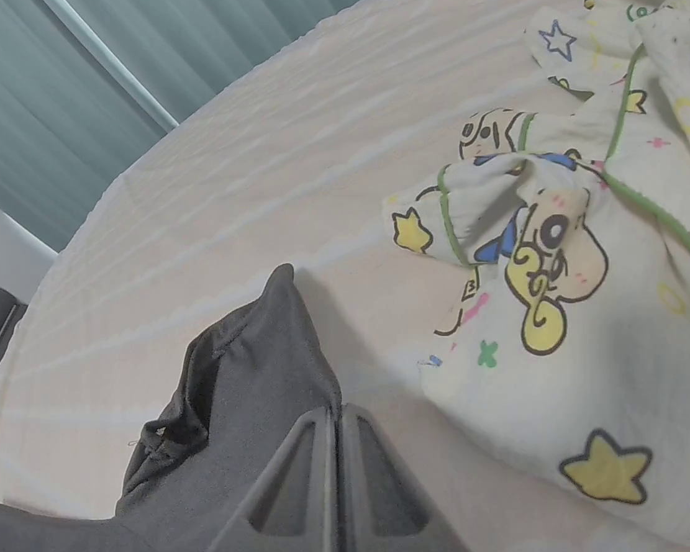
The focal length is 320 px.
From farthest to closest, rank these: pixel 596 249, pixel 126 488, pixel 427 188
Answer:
pixel 126 488
pixel 427 188
pixel 596 249

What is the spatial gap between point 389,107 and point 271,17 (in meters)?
1.141

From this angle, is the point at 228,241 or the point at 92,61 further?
the point at 92,61

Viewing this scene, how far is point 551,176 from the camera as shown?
79 mm

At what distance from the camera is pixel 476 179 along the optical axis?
0.313 ft

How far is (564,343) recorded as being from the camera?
0.256 feet

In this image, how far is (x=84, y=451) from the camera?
20.4 centimetres

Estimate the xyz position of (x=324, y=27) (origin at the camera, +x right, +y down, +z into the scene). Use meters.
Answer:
(-0.044, -0.606, 0.655)

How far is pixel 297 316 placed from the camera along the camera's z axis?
14.8 cm

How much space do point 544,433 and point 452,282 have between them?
0.234 ft

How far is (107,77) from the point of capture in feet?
3.478

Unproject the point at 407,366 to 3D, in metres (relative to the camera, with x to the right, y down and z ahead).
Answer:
(0.024, 0.035, 0.125)

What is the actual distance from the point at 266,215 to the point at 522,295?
20.7cm

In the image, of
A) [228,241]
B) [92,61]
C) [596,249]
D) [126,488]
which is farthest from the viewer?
[92,61]

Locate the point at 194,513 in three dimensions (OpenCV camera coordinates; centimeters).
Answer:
(-6.5, 10.8, 11.8)

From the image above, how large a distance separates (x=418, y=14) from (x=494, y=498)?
1.697 feet

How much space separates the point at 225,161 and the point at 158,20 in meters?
1.146

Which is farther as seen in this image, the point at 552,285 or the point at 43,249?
the point at 43,249

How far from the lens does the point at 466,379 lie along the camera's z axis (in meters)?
0.094

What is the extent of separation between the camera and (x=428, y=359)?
4.63 inches

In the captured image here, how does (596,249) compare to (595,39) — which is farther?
(595,39)

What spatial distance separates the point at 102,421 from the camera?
21.3 cm

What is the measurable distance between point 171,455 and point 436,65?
34.1cm
